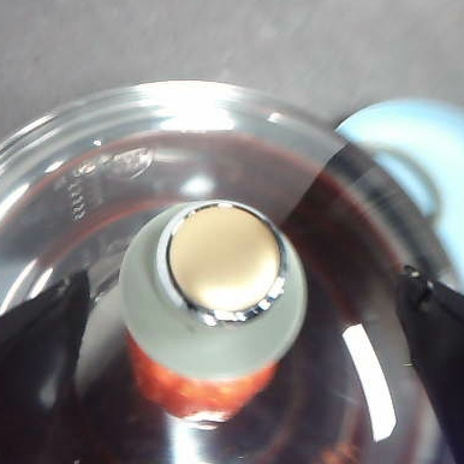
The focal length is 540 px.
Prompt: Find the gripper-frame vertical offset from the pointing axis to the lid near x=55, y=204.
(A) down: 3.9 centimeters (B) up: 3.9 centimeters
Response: A

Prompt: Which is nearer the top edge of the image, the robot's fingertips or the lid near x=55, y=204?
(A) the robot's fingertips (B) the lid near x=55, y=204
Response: B

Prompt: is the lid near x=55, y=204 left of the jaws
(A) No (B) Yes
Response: B

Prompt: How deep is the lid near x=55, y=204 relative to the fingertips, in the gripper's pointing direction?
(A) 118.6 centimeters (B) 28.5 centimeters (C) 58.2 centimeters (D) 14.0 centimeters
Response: D

